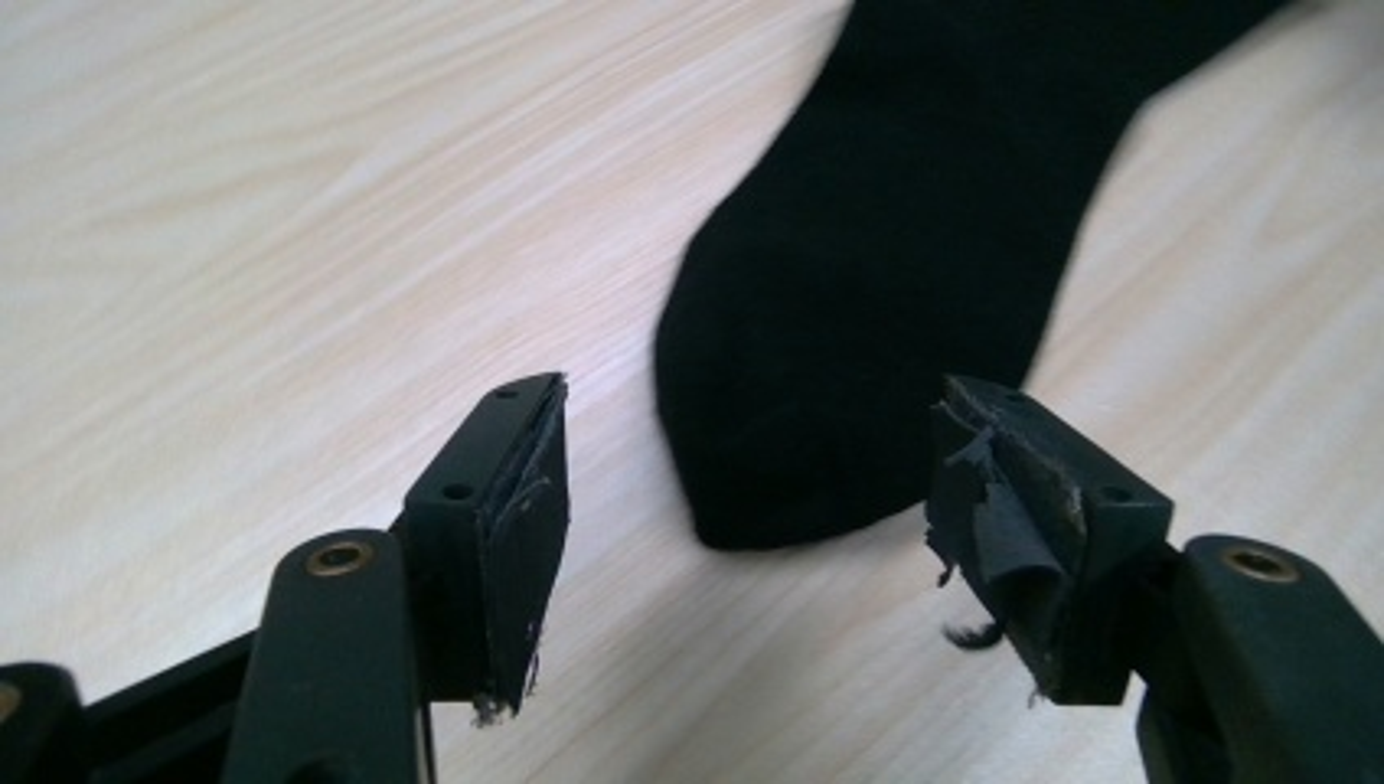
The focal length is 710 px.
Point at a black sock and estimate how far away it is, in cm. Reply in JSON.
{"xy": [876, 256], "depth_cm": 17.2}
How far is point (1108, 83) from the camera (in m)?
0.20
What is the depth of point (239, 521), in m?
0.14
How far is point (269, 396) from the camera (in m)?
0.15
